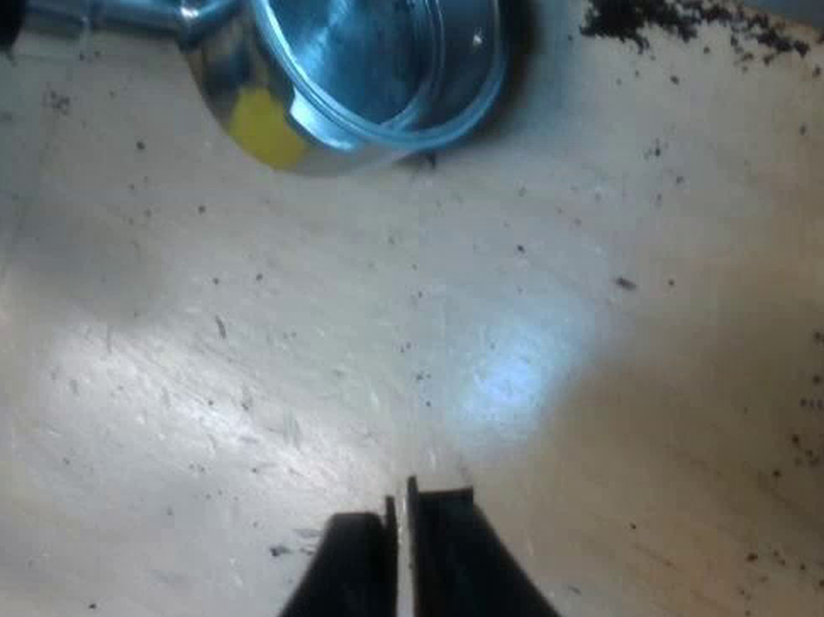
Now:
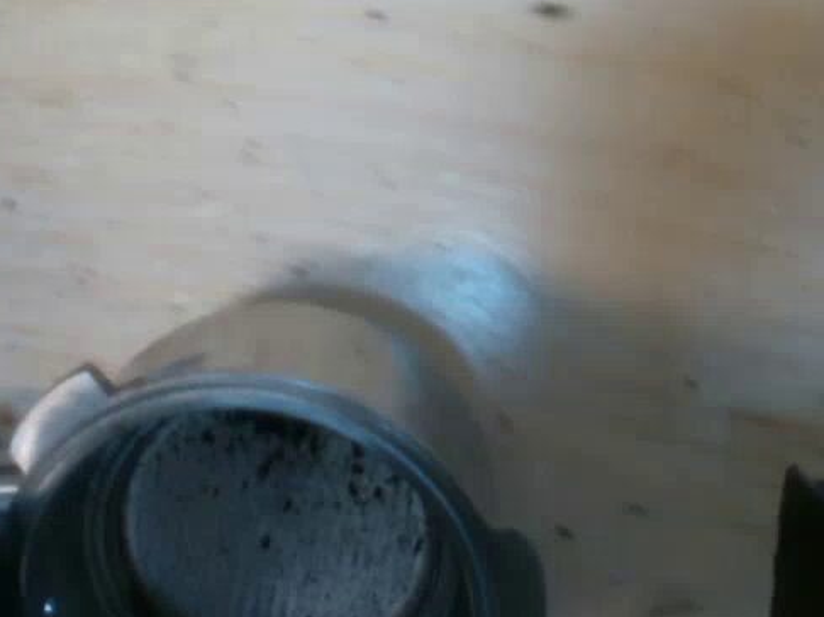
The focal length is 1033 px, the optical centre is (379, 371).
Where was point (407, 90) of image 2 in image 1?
[520, 293]
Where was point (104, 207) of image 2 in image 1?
[313, 297]
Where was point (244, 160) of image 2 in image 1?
[408, 299]
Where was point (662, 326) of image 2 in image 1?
[626, 486]
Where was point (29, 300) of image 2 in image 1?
[248, 336]
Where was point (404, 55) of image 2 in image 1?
[525, 271]
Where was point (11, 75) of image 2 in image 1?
[284, 200]
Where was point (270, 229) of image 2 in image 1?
[409, 345]
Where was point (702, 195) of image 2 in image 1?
[675, 417]
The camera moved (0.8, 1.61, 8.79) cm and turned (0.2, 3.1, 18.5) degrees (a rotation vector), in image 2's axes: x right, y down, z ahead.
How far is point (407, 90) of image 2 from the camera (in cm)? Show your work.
Match in image 1: (520, 293)
Lens distortion: small
Without the rotation = (520, 293) rotated by (-0.2, -3.1, -18.5) degrees = (433, 265)
Shift in y = 265 - 90 = 175 px
Pixels from centre = 265 - 371 = -106 px
Depth = (focal length × move down - pixels from centre × move ahead) / shift = (1033 × 1.61 - (-106) × 8.79) / 175 = (1663.13 - (-931.74)) / 175 = 2594.87 / 175 = 14.8 cm
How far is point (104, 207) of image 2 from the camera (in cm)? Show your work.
Match in image 1: (313, 297)
Lens distortion: small
Without the rotation = (313, 297) rotated by (-0.2, -3.1, -18.5) degrees = (238, 334)
Shift in x = 238 - 104 = 134 px
Pixels from centre = 238 - 379 = -141 px
Depth = (focal length × move right - pixels from centre × move ahead) / shift = (1033 × 0.8 - (-141) × 8.79) / 134 = (826.4 - (-1239.39)) / 134 = 2065.79 / 134 = 15.4 cm
